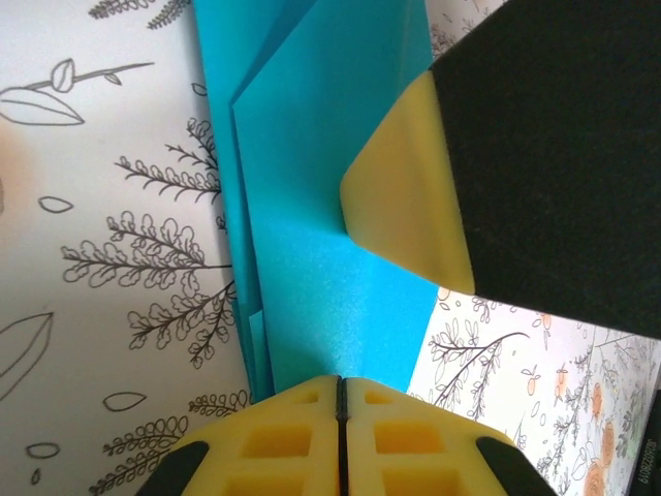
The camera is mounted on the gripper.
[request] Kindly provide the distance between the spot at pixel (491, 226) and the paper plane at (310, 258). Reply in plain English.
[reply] Around 50 mm.
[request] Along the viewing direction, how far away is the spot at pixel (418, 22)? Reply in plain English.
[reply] Maybe 143 mm.
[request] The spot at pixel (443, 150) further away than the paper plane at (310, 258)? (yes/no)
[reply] No.
